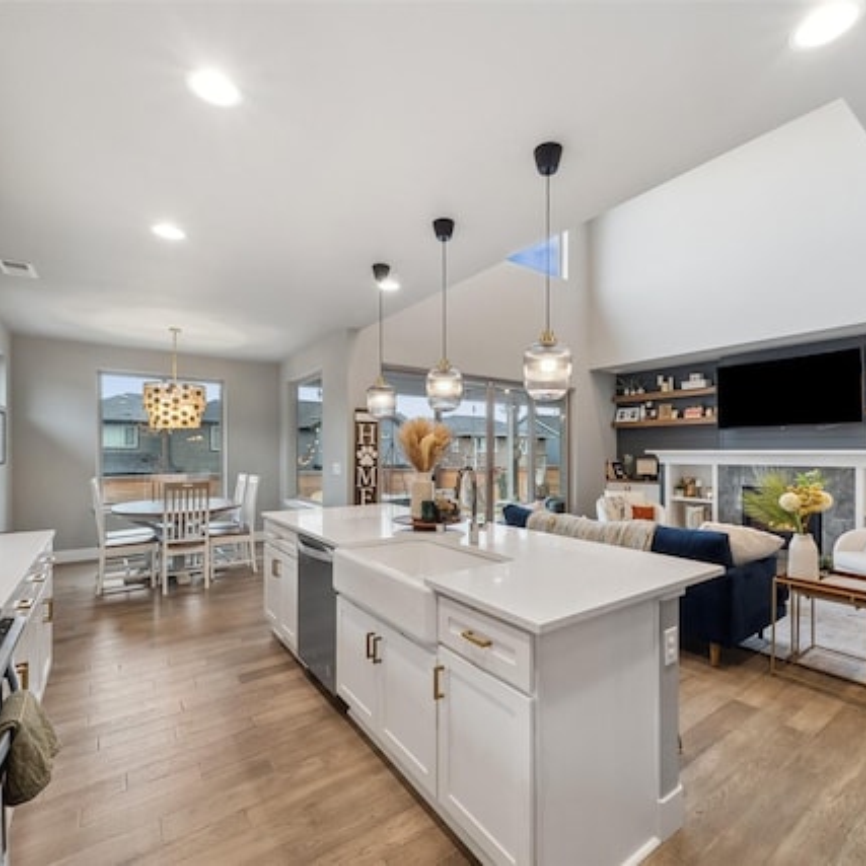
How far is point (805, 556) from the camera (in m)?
3.02
